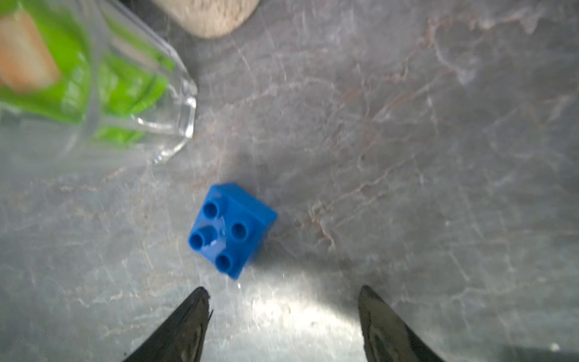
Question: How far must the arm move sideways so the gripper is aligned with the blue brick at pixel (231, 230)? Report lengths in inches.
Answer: 0.9 inches left.

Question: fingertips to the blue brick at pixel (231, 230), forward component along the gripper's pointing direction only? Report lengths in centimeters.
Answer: 0.8 centimeters.

